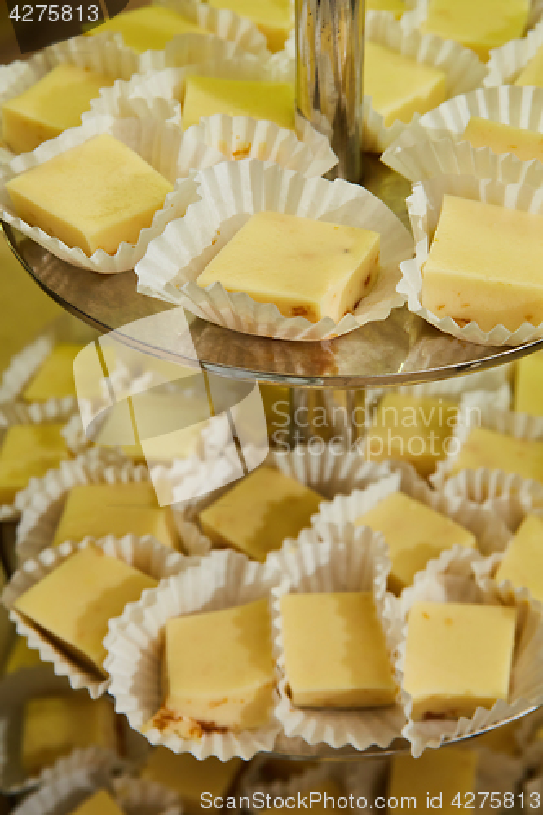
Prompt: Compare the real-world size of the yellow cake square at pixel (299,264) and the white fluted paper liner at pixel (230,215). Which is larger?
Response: The white fluted paper liner

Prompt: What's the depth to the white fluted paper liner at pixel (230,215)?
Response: Roughly 32 cm

